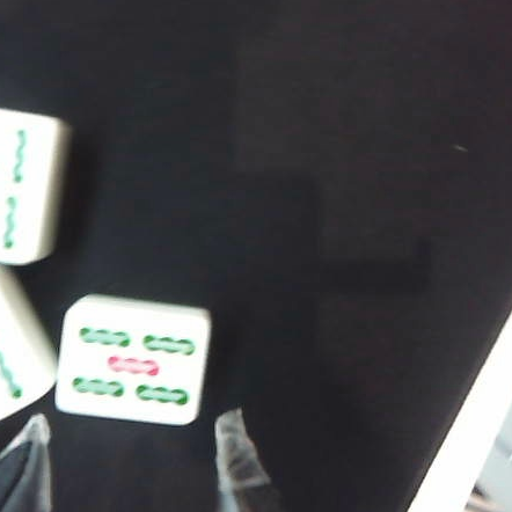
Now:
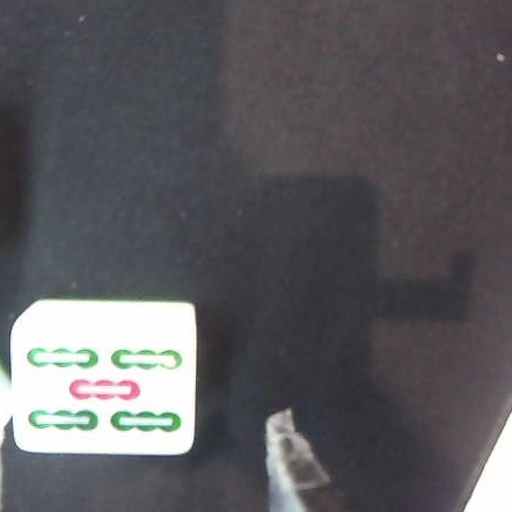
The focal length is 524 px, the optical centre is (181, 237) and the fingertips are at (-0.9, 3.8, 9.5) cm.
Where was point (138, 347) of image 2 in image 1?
[161, 335]
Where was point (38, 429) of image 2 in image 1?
[78, 393]
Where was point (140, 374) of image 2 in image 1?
[161, 356]
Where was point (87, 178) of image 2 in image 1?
[136, 199]
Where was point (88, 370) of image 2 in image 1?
[121, 349]
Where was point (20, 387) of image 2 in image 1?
[67, 358]
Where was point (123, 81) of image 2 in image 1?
[167, 117]
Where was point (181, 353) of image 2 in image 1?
[194, 343]
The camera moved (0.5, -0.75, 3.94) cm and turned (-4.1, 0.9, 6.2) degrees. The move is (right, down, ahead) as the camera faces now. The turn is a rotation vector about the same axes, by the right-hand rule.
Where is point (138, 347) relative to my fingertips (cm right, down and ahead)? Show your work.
Same point in image 1: (161, 335)
Lens distortion: small
With the camera's turn undone = (161, 335) rotated by (4.1, -0.9, -6.2) degrees = (162, 299)
Parallax in y = 299 - 347 = -48 px
Pixels from centre = 299 - 237 = 62 px
Depth = (focal length × move down - pixels from centre × move ahead) / parallax = (524 × (-0.75) - 62 × 3.94) / (-48) = (-393 - 244.28) / (-48) = -637.28 / (-48) = 13.3 cm
Right of the camera = (x - centre x) × depth / focal length = (138 - 181) × 13.3 / 524 = -1.1 cm
Down from the camera = (y - centre y) × depth / focal length = (347 - 237) × 13.3 / 524 = 2.8 cm
From the fingertips = (right, down, depth) - fingertips = (-1.1, 2.8, 13.3) - (-0.9, 3.8, 9.5) = (-0.2, -1.0, 3.8) cm
Between the fingers? no
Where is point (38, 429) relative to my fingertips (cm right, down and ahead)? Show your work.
Same point in image 1: (78, 393)
Lens distortion: small
With the camera's turn undone = (78, 393) rotated by (4.1, -0.9, -6.2) degrees = (87, 364)
Parallax in y = 364 - 429 = -65 px
Pixels from centre = 364 - 237 = 127 px
Depth = (focal length × move down - pixels from centre × move ahead) / parallax = (524 × (-0.75) - 127 × 3.94) / (-65) = (-393 - 500.38) / (-65) = -893.38 / (-65) = 13.7 cm
Right of the camera = (x - centre x) × depth / focal length = (38 - 181) × 13.7 / 524 = -3.7 cm
Down from the camera = (y - centre y) × depth / focal length = (429 - 237) × 13.7 / 524 = 5.0 cm
From the fingertips = (right, down, depth) - fingertips = (-3.7, 5.0, 13.7) - (-0.9, 3.8, 9.5) = (-2.8, 1.2, 4.2) cm
Between the fingers? no
